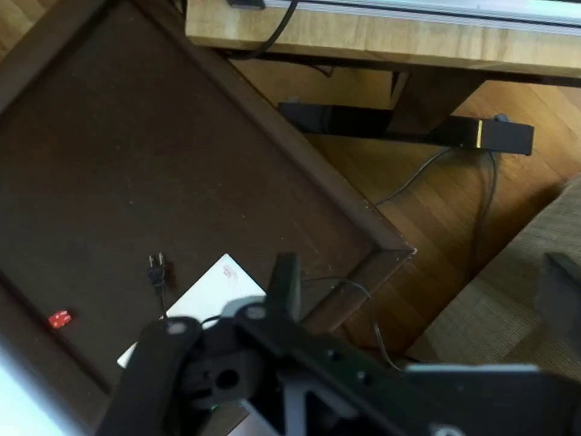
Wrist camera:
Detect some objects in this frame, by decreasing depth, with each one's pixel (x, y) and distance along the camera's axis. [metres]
red candy: [60, 318], 0.555 m
white card: [225, 281], 0.547 m

